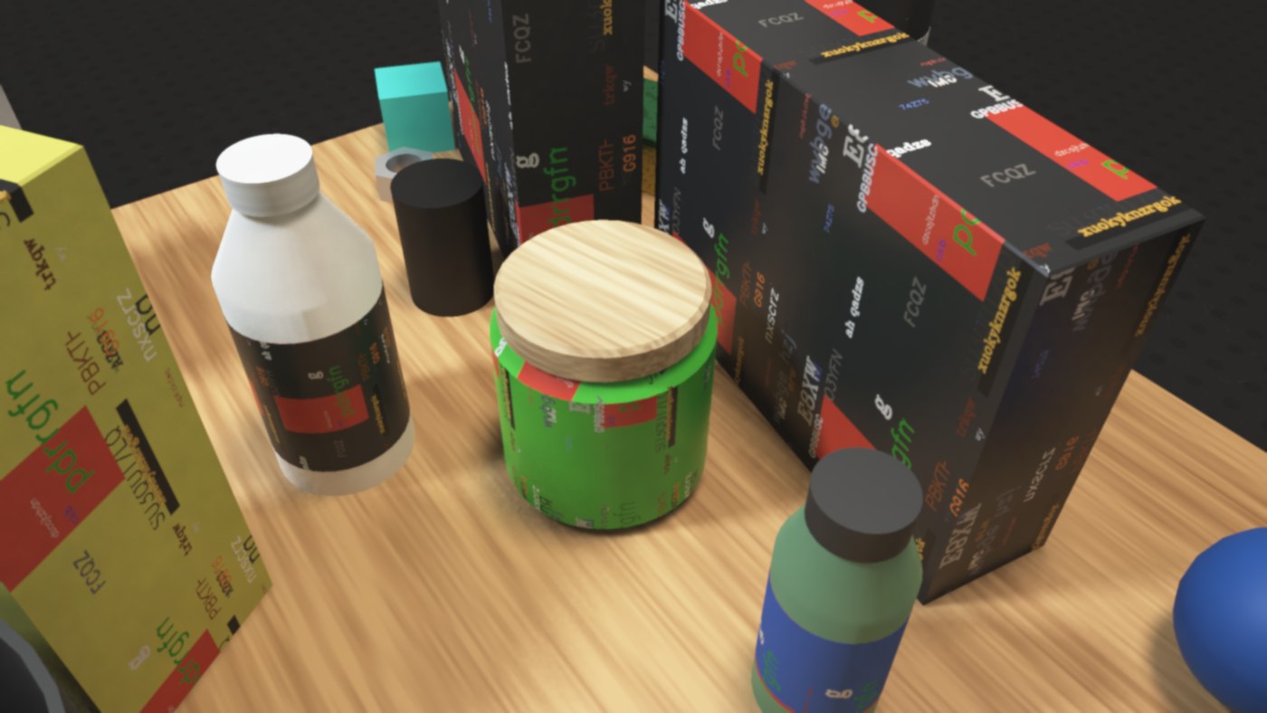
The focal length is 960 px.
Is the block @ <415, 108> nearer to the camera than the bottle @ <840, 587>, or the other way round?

bottle

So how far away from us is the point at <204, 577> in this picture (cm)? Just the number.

31.9

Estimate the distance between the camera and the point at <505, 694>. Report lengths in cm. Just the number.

32.8

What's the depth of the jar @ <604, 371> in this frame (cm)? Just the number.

31.9

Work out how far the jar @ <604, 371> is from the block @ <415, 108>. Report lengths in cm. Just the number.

30.9

